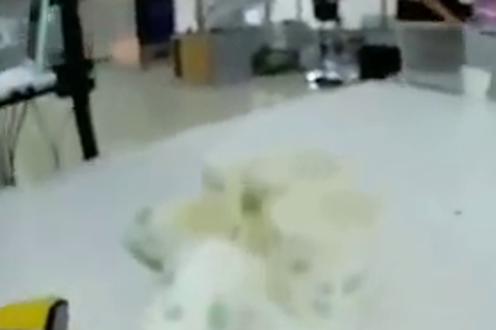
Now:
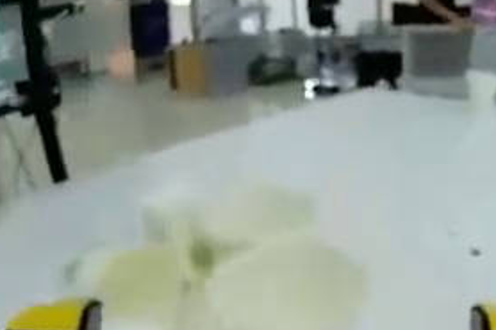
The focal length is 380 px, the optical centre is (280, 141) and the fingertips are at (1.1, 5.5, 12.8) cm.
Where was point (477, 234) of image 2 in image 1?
[475, 213]
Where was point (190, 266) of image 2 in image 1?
[240, 214]
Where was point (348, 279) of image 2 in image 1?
[367, 240]
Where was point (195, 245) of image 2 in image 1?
[246, 196]
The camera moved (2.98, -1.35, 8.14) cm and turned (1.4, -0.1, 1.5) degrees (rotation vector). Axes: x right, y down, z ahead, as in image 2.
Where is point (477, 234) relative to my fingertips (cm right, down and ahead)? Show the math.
Same point in image 1: (475, 213)
Lens distortion: too large to triangulate
Depth by eye ≈ 32.0 cm
Right of the camera ≈ 18.7 cm
Down from the camera ≈ 8.9 cm
From the fingertips = (right, down, depth) - fingertips = (18.7, 8.9, 32.0) - (1.1, 5.5, 12.8) = (17.6, 3.4, 19.2) cm
If I closed now, would that point be between the fingertips? no
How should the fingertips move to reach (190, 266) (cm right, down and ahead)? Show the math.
Same point in image 1: (240, 214)
Lens distortion: too large to triangulate
Depth by eye ≈ 23.2 cm
Right of the camera ≈ -5.9 cm
Down from the camera ≈ 8.1 cm
From the fingertips = (right, down, depth) - fingertips = (-5.9, 8.1, 23.2) - (1.1, 5.5, 12.8) = (-7.0, 2.6, 10.4) cm
If I closed now, would that point be between the fingertips? no
